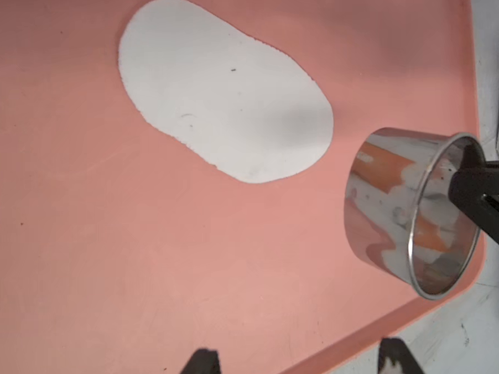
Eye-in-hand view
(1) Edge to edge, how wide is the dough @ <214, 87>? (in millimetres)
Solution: Something like 77mm.
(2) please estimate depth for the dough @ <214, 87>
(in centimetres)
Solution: Roughly 22.9cm.
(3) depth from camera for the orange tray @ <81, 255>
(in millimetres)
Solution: Roughly 206mm from the viewpoint.
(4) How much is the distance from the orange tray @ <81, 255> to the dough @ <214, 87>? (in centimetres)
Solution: It comes to 11.7cm.
